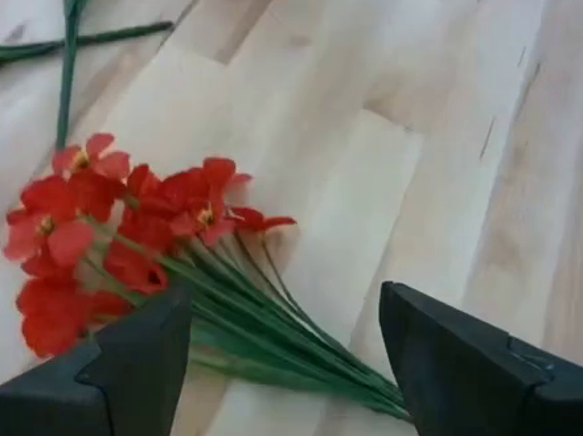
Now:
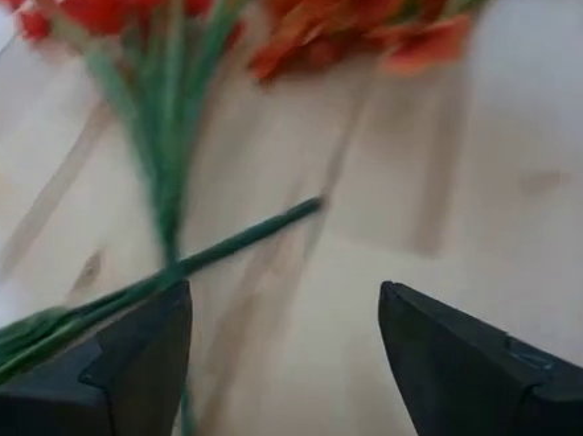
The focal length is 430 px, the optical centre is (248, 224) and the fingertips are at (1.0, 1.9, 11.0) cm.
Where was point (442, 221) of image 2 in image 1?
[240, 45]
